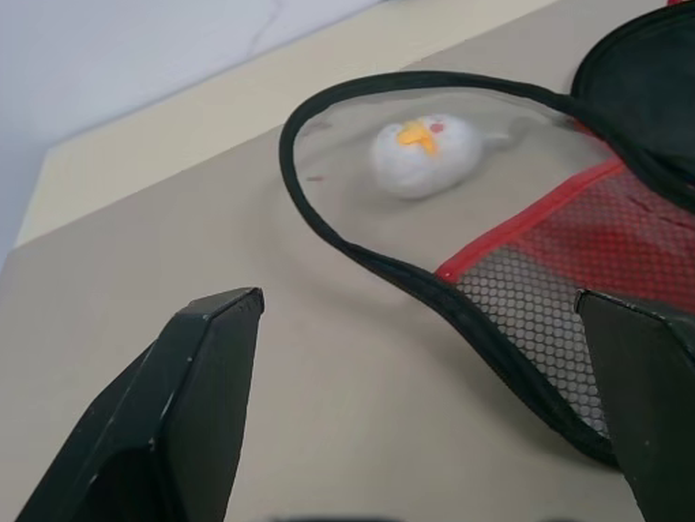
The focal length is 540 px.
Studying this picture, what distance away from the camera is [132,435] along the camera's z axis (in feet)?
0.200

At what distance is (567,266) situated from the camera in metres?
0.229

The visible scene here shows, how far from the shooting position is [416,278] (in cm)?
21.4

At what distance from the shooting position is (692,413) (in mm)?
65

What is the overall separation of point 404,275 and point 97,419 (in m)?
0.163

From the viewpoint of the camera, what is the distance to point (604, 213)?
24.6cm

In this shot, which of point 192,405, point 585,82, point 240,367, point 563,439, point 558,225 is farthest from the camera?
point 585,82

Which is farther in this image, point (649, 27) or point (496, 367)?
point (649, 27)

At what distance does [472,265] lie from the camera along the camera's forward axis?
0.237 m

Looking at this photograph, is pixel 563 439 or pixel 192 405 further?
pixel 563 439

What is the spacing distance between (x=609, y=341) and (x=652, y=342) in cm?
1.4

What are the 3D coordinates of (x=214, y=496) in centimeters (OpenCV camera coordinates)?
(-1.8, 3.2, 7.4)

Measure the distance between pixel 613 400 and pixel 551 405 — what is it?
0.319 feet

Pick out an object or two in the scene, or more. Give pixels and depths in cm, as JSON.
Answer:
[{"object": "case", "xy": [652, 244], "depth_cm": 22.7}]

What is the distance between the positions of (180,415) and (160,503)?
1.0 centimetres

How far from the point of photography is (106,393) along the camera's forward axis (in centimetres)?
6.7

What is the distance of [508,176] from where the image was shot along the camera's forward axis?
0.301 meters

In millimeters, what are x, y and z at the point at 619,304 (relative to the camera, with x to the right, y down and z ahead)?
(45, 7, 86)
